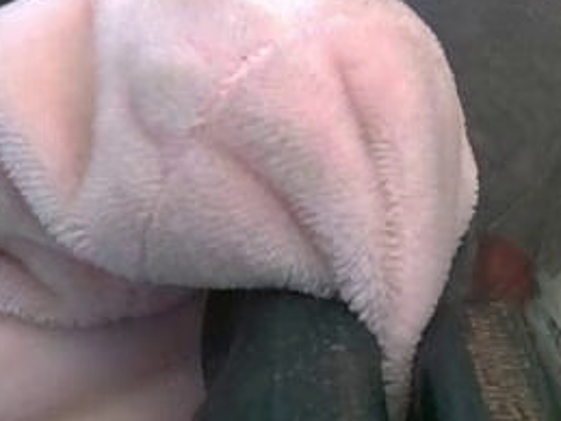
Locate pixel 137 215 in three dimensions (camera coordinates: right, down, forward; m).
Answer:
(-0.013, 0.000, 0.077)

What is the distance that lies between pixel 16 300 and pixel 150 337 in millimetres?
16

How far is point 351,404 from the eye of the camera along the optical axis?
6.4cm

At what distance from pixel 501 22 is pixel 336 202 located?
2.054 feet

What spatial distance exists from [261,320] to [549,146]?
0.605 m

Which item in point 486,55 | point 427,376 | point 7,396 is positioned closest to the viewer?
point 427,376

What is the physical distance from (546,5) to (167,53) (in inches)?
26.31

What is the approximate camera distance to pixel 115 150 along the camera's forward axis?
78mm

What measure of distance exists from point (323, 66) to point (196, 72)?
0.037 feet

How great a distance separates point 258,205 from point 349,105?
0.47 inches

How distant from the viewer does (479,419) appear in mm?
63

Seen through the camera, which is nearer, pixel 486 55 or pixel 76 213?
pixel 76 213

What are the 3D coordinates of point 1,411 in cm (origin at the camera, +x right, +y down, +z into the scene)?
(-3.2, 2.3, 10.0)

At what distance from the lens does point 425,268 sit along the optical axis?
0.074 m

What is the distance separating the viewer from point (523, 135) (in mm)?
627

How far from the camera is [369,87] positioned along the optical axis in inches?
3.02

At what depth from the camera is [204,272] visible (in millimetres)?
78

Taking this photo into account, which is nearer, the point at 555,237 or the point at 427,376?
the point at 427,376

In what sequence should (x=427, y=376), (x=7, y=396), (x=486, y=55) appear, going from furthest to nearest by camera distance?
1. (x=486, y=55)
2. (x=7, y=396)
3. (x=427, y=376)

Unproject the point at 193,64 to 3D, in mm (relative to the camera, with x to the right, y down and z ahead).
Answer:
(-8, -13, 77)

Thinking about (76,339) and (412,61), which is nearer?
(412,61)

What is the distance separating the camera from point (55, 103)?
8.4cm

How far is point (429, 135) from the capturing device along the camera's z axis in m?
0.078
